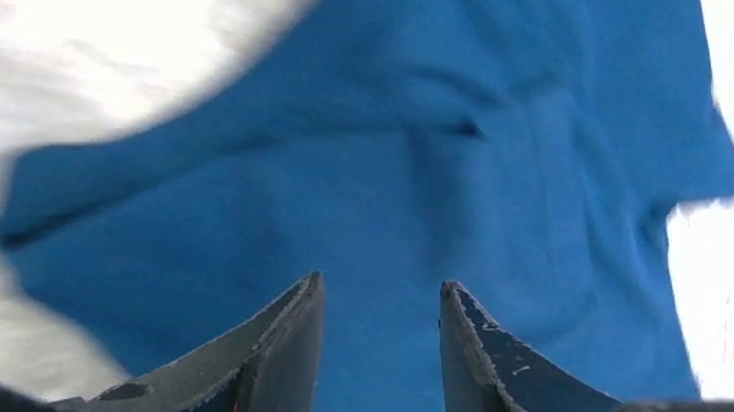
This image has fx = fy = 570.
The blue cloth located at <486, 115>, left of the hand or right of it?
right
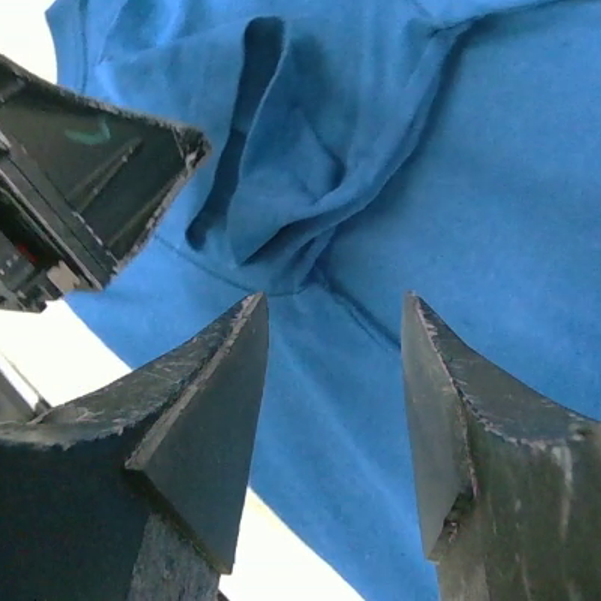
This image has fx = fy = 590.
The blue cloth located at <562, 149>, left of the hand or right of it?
right
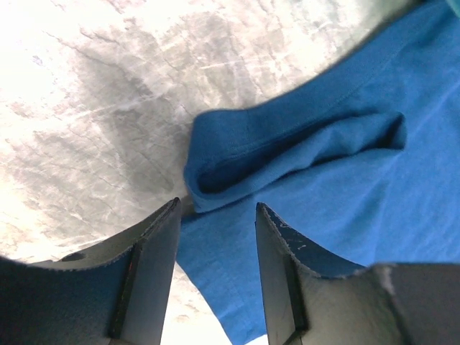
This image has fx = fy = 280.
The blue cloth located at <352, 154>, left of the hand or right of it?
right
